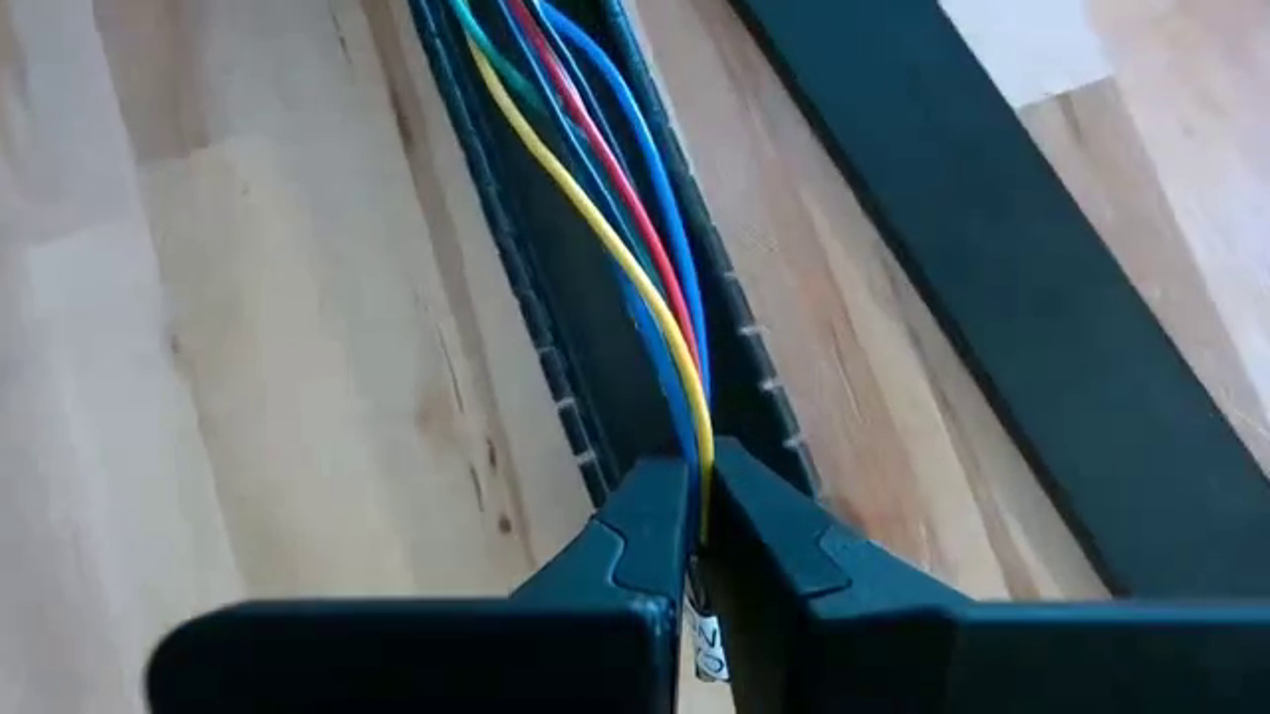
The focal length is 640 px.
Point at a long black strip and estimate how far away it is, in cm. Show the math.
Pixel: (1153, 476)
Endpoints: (947, 331), (1096, 235)
Size in the image = √((1096 - 947)² + (331 - 235)²) = 177 px
True size ≈ 5.5 cm
Distance = focal length × true size / size in the image = 640 × 5.5 / 177 = 19.9 cm
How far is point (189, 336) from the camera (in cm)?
20.9
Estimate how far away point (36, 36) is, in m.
0.223
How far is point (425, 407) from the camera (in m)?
0.202
